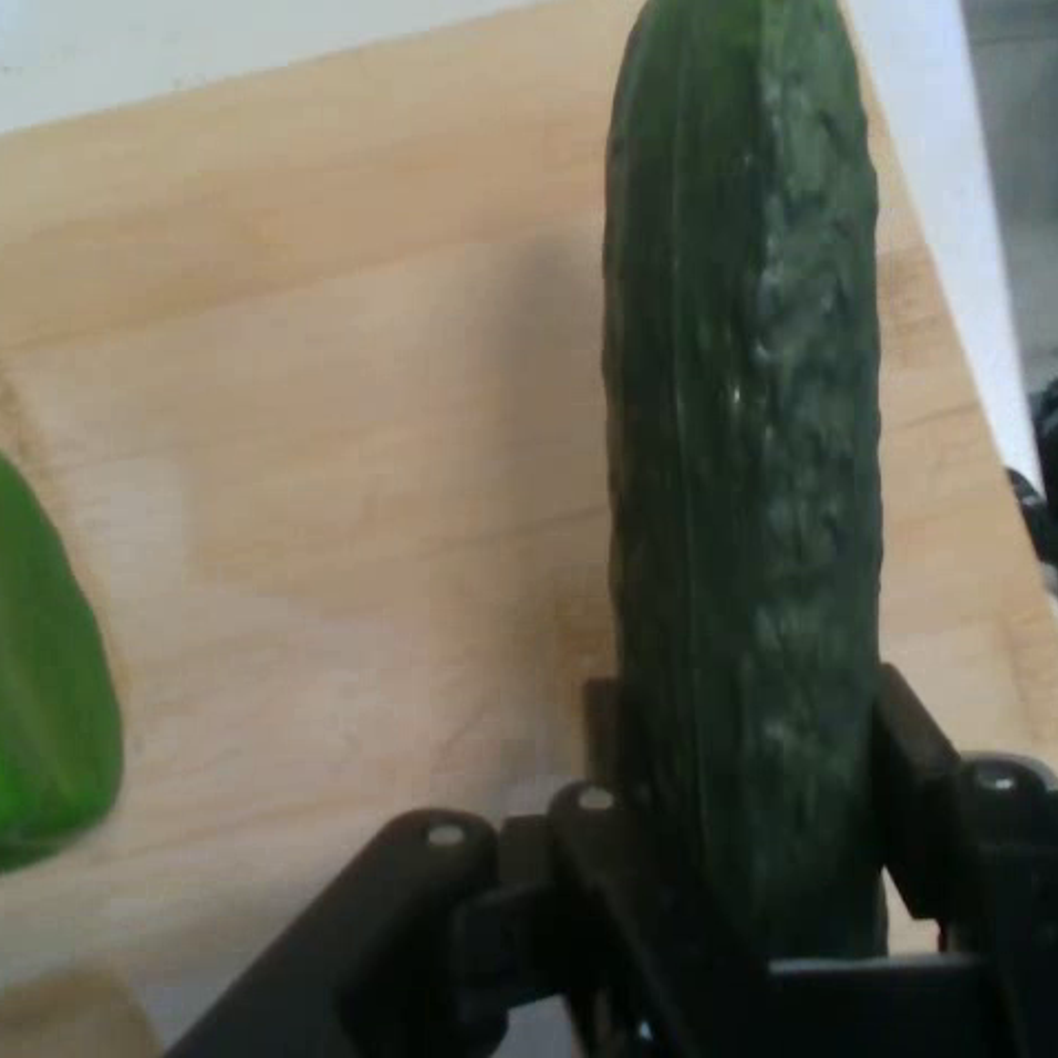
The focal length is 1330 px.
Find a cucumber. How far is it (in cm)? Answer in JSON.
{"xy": [744, 193], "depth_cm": 14.7}
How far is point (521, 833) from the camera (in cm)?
14.2
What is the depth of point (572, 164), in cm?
26.1
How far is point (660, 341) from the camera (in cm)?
15.4
